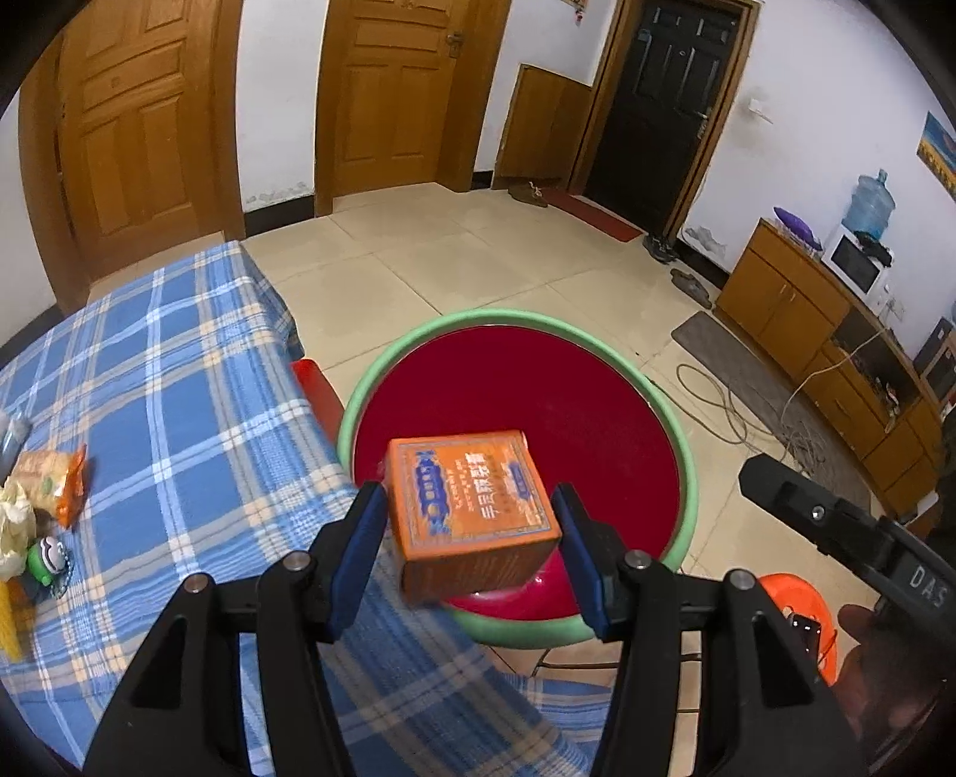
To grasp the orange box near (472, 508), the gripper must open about 47 millimetres.
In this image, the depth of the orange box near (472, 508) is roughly 104 millimetres.
